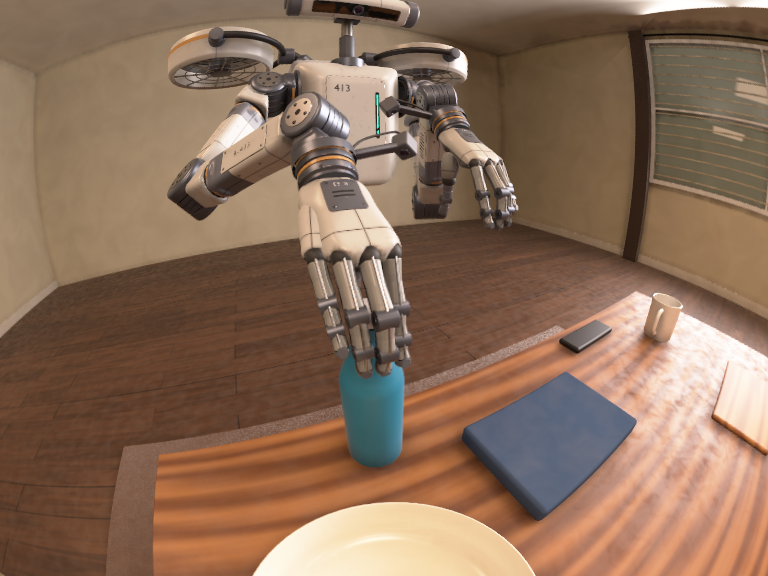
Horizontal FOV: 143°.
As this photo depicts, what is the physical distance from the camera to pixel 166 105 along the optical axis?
7.591 feet

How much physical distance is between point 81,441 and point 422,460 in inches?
52.49

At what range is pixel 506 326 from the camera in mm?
1543

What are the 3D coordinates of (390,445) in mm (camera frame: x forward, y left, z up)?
(324, -7, -182)

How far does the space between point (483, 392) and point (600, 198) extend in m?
3.721

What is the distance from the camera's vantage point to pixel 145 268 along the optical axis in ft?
8.846

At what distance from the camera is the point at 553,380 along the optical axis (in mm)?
429

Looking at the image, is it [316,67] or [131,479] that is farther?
[131,479]

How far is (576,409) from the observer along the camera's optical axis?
362mm

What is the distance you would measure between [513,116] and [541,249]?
2.362 metres

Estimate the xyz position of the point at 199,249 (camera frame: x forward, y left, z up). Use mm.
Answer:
(3052, 2094, 437)

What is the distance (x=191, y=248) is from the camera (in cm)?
300.5

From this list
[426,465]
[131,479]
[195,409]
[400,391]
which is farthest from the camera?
[195,409]

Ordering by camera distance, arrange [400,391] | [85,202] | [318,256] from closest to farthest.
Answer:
[318,256] → [400,391] → [85,202]

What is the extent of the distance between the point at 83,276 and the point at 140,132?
5.979 feet

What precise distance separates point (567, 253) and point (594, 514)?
318.2cm

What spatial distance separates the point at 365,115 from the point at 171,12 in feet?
10.842

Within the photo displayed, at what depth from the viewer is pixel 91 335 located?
138.7 centimetres

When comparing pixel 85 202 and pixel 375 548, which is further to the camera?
pixel 85 202

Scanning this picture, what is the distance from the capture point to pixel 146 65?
2.002m

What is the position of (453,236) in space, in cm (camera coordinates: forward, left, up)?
(344.0, -79.6, 59.0)

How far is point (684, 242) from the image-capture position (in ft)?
6.808

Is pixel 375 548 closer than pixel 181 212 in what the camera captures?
Yes
